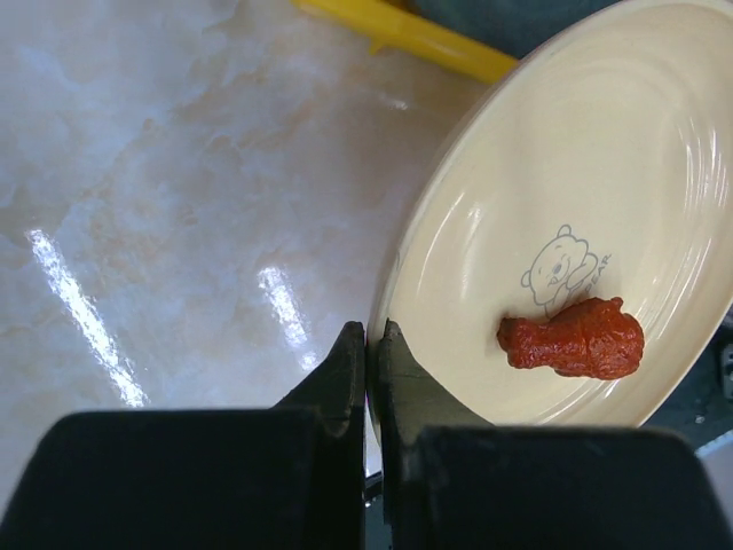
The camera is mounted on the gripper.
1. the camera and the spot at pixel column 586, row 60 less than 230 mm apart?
Yes
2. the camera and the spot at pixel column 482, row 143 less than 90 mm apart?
No
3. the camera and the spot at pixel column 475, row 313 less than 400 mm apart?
Yes
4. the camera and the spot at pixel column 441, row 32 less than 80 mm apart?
No
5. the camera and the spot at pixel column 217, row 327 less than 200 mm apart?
No
